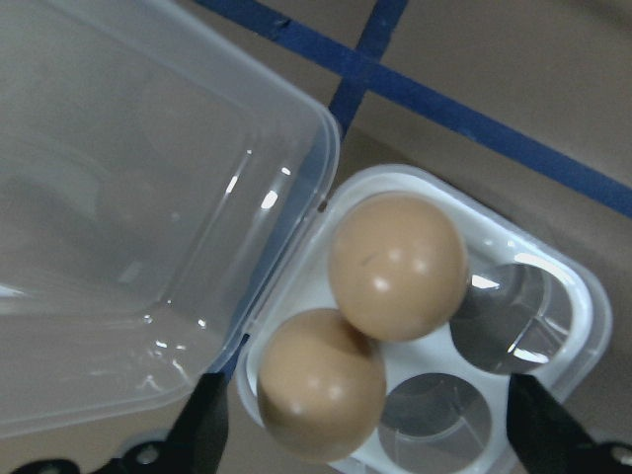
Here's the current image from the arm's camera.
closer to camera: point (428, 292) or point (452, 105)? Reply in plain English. It's point (428, 292).
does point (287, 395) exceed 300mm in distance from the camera Nope.
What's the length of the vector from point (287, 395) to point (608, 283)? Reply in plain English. Looks like 134mm.
